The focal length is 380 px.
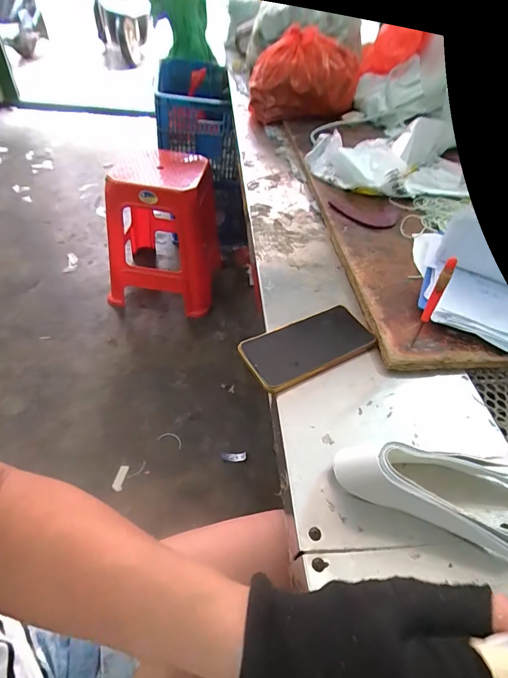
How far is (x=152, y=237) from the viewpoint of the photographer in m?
1.679

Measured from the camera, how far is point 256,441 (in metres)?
1.128

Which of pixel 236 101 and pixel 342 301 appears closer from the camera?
pixel 342 301

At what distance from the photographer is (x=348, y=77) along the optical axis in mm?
896

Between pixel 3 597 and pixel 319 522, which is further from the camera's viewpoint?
pixel 319 522

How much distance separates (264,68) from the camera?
2.992 ft

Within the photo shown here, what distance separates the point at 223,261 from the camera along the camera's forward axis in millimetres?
1718

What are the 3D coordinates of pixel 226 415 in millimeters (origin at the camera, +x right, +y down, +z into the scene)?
(-85, 235, 1170)

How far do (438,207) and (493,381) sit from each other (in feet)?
1.177

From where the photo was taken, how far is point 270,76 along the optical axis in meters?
0.893

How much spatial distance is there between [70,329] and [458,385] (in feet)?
4.284

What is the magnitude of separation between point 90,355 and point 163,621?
128.4 centimetres

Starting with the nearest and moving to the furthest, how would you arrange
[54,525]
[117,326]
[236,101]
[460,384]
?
[54,525] → [460,384] → [236,101] → [117,326]

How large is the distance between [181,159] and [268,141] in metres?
0.525

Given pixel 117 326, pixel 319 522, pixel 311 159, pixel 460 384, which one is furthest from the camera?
pixel 117 326

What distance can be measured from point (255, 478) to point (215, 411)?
23.0 centimetres

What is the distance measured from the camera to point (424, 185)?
2.430 ft

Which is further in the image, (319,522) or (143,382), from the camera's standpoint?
(143,382)

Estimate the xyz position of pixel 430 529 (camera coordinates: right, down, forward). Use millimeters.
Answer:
(155, 167, 335)

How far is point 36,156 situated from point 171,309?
1685 millimetres

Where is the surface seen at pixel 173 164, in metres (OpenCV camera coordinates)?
(-0.263, -0.575, 1.257)

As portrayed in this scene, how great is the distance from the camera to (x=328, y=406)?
16.13 inches

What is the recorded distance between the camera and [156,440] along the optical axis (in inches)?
44.82
